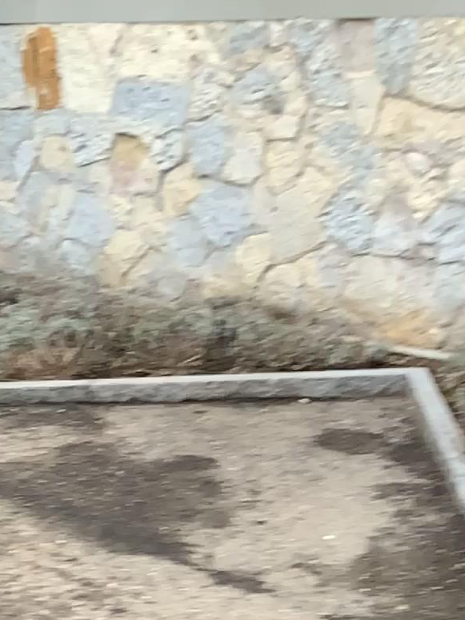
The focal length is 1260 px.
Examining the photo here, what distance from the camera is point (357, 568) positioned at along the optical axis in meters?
3.42

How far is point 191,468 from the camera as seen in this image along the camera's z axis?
4.29 m

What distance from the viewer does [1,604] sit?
128 inches

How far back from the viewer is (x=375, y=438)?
450 cm

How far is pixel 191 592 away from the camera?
10.8ft
